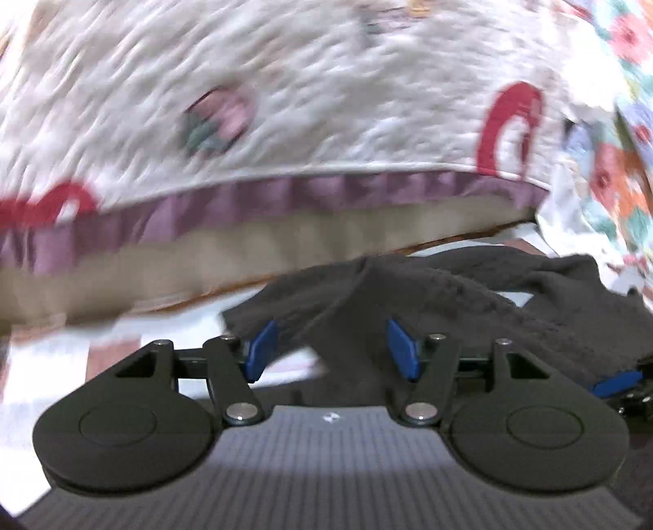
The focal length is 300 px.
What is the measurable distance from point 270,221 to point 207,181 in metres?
0.087

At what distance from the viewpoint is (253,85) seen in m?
0.250

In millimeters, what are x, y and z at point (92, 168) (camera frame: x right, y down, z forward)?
(-230, -82, 220)

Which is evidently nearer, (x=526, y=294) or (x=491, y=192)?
(x=526, y=294)

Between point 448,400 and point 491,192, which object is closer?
point 448,400

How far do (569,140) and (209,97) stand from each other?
63.0cm

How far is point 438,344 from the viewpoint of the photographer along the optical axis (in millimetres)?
93

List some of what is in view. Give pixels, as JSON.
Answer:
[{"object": "sweater", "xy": [469, 302]}]

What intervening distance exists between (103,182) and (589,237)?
2.657ft

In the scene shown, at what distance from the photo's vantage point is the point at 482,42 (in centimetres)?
30.5

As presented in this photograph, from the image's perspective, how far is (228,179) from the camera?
28.7 centimetres

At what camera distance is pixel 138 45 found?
0.608ft

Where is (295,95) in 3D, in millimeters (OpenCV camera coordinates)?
(-33, -155, 269)

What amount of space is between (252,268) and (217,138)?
0.160 m

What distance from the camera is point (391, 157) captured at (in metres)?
0.347

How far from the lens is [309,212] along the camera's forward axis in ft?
1.150

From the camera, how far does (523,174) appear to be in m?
0.421

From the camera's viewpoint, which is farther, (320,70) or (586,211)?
(586,211)
